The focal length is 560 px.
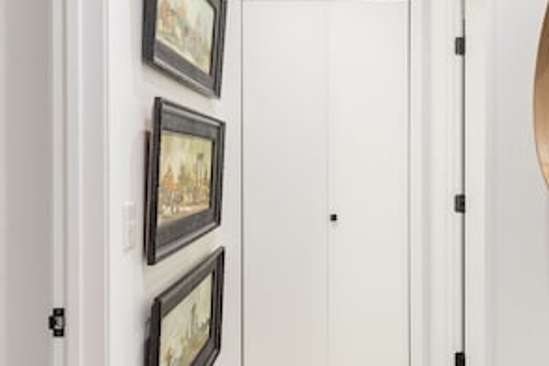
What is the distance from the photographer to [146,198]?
1736mm

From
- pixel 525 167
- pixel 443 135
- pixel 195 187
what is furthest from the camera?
pixel 443 135

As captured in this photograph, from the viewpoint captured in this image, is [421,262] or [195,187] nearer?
[195,187]

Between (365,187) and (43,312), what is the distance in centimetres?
174

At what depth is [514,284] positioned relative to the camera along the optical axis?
4.83 ft

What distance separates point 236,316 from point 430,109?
1437mm

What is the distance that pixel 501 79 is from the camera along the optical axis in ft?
5.02

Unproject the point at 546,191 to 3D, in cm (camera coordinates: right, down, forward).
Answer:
(64, 2, 126)

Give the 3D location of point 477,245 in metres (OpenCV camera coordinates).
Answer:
(0.96, 0.29, 2.59)

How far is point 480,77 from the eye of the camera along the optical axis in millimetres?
2513

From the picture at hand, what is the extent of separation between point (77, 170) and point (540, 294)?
3.76 feet

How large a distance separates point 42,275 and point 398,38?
2021 millimetres

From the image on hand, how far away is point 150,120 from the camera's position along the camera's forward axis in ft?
5.82

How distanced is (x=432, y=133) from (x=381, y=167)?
1.02 feet

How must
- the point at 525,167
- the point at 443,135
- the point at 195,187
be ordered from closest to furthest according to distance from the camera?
the point at 525,167 < the point at 195,187 < the point at 443,135

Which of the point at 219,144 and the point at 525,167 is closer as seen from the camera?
the point at 525,167

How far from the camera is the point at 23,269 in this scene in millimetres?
1493

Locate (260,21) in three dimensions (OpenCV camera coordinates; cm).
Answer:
(-6, -83, 285)

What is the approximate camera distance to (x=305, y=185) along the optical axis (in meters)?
2.89

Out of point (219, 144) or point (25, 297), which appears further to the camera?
point (219, 144)

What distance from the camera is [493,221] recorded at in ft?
5.28

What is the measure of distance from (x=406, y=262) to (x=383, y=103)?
818 mm

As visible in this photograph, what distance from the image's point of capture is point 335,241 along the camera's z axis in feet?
9.48
